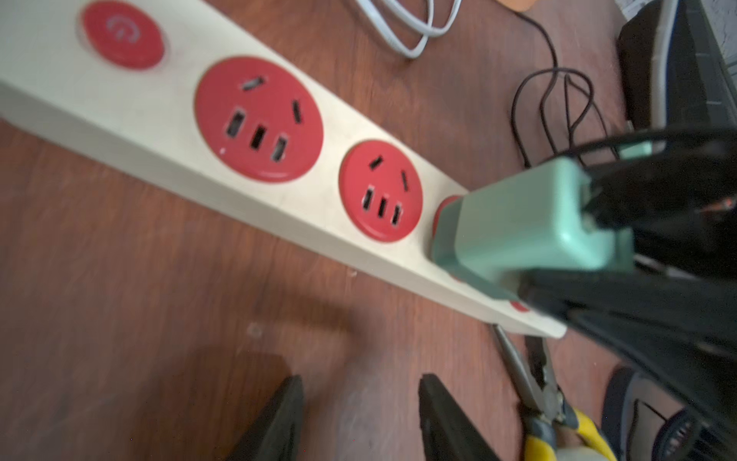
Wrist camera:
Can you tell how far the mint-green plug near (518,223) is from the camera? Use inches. 3.3 in
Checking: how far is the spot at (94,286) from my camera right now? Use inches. 2.8 in
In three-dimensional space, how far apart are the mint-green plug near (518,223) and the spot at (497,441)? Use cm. 12.1 cm
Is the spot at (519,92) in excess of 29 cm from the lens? no
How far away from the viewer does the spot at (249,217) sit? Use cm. 8.8 cm
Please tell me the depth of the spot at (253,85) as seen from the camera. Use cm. 8.4 cm
